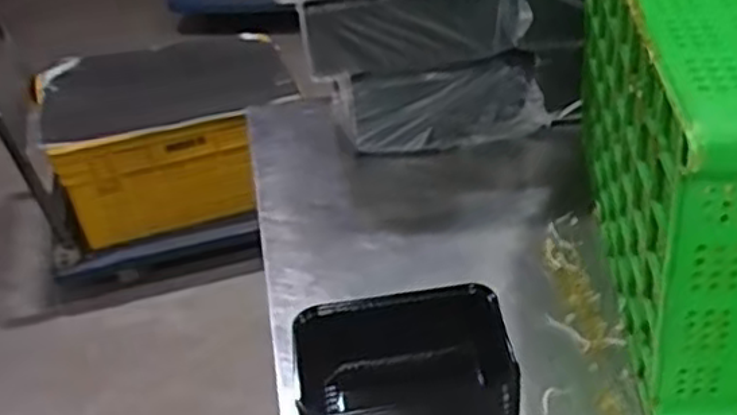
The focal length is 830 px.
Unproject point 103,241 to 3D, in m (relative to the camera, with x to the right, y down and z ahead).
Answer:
(-0.641, 0.083, 2.122)

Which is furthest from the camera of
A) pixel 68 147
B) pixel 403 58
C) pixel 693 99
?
pixel 68 147

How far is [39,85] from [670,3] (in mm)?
1741

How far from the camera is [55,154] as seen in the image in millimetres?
1967

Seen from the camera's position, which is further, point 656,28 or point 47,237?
point 47,237

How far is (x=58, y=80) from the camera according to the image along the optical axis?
2097 millimetres

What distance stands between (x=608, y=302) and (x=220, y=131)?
4.164 feet

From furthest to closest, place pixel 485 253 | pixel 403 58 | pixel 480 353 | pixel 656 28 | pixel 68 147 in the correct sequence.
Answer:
1. pixel 68 147
2. pixel 403 58
3. pixel 485 253
4. pixel 480 353
5. pixel 656 28

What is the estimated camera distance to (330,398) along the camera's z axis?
0.767 metres

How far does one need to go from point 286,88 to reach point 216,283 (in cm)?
56.4

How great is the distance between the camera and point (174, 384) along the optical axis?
1.980 m

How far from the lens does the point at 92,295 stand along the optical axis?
215.1 centimetres

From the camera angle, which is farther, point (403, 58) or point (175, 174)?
point (175, 174)

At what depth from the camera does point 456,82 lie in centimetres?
119.7

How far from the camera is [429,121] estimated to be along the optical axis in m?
1.202

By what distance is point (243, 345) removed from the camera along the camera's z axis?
2026 mm

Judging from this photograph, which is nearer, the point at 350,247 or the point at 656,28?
the point at 656,28

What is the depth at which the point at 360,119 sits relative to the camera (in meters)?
1.193

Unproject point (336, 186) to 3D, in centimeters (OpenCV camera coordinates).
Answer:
(-4.4, -3.0, 120.2)

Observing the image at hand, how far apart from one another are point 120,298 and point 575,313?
59.05 inches

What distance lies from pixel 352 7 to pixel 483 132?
0.284 metres

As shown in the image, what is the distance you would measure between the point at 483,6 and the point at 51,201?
134.6cm

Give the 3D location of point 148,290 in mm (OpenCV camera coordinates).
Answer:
(-547, 208, 2179)
